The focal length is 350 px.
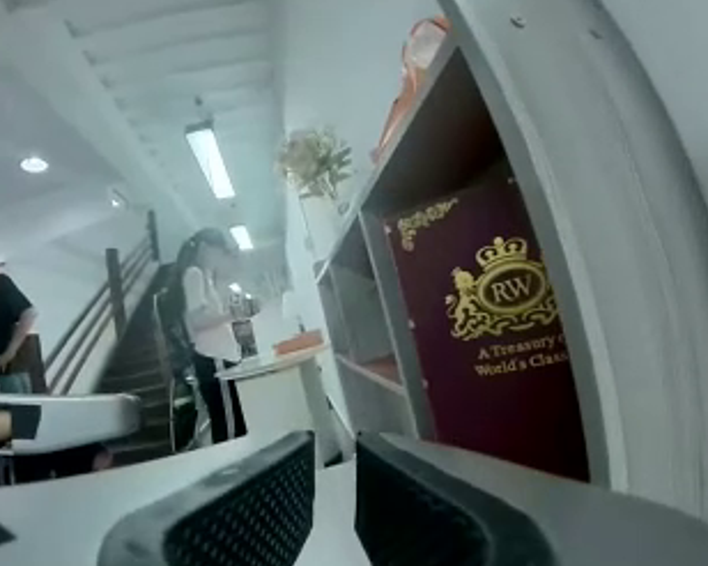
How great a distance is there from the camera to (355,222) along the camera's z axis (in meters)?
0.439

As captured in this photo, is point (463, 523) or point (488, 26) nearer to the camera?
point (463, 523)

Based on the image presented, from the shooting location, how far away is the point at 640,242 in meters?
0.131

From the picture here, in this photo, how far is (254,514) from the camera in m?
0.078

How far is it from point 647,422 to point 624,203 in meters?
0.096

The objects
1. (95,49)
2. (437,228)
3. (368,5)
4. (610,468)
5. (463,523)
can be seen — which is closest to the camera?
(463,523)

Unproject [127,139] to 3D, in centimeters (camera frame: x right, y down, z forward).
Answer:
(-174.6, -109.6, 225.4)

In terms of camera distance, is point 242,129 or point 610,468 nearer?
point 610,468

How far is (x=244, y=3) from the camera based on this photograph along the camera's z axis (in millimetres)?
1547

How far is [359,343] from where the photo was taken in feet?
2.200

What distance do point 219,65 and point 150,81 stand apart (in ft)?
1.604

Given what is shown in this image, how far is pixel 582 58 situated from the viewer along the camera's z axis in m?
0.145

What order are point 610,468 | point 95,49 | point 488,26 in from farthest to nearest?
1. point 95,49
2. point 488,26
3. point 610,468

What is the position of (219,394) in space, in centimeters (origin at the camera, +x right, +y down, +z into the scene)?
(-68.1, 57.5, 167.0)

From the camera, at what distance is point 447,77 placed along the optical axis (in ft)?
0.563

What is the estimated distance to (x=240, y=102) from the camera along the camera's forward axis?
2423 mm

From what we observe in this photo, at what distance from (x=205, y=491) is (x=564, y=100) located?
0.197 meters

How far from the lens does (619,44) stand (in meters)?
0.157

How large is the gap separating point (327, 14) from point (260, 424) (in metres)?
1.630

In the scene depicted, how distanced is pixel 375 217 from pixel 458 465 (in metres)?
0.320

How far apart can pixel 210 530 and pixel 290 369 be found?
153.0 centimetres

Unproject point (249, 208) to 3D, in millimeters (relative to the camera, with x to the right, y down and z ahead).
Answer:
(-1135, -808, 3616)
